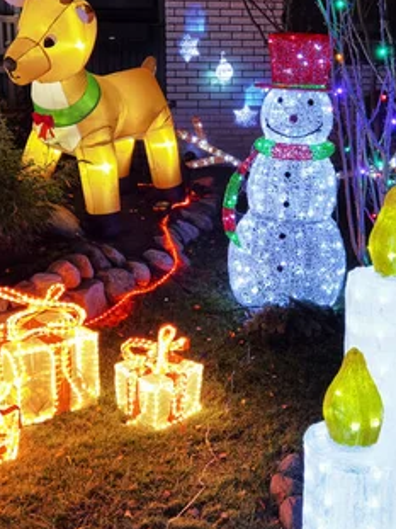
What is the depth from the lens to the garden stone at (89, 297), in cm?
481.2
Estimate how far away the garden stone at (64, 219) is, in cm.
562.5
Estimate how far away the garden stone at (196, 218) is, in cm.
660.5
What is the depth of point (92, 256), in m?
5.242
